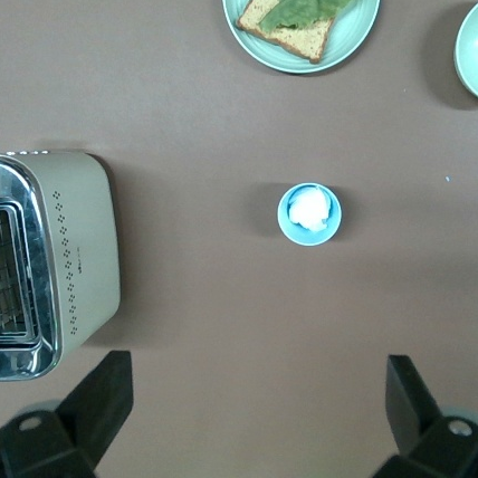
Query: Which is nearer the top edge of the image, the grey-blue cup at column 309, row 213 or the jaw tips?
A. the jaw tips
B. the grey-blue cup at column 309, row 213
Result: B. the grey-blue cup at column 309, row 213
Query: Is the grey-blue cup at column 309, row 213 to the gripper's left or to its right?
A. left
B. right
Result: B. right
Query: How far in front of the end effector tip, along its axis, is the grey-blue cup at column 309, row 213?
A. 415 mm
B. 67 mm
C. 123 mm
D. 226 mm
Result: A. 415 mm
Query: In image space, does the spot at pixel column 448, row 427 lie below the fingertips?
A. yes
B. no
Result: A. yes
